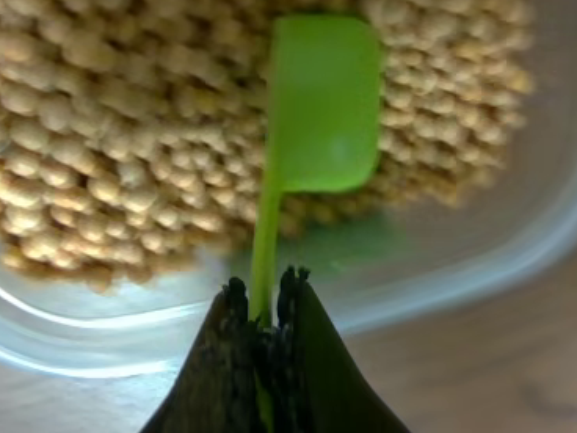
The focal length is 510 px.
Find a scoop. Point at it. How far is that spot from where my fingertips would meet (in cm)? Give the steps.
Where the fingertips would meet: pixel (249, 336), depth ~ 9.5 cm
Scoop: pixel (323, 130), depth ~ 11.1 cm
Forward = object depth - fingertip depth = 11.1 - 9.5 = 1.6 cm
Right of the fingertips ~ 1.6 cm
Down from the fingertips ~ -3.9 cm
Total distance = sqrt(forward**2 + right**2 + down**2) = sqrt(1.6**2 + 1.6**2 + (-3.9)**2) = 4.5 cm
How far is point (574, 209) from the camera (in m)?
0.211
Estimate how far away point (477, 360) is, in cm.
22.8
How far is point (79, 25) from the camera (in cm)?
10.2
